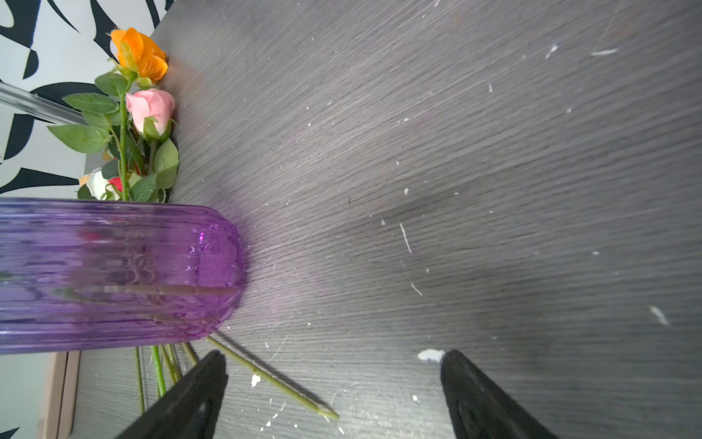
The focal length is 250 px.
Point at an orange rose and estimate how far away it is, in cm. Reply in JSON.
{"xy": [150, 57], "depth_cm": 35.7}
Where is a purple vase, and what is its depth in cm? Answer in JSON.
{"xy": [115, 273], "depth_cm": 15.1}
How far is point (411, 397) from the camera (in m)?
0.125
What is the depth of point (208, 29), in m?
0.320
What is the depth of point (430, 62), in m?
0.144
